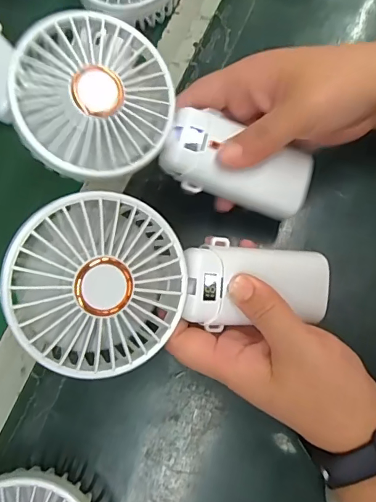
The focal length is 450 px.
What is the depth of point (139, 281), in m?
0.22
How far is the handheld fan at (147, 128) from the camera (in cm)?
26.4
